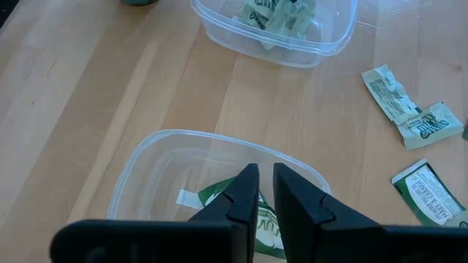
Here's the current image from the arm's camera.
The actual length of the green-and-white packet @ column 400, row 109 is close to 60 millimeters.
The distance from the camera to the green-and-white packet @ column 400, row 109 comes out to 231 millimeters.
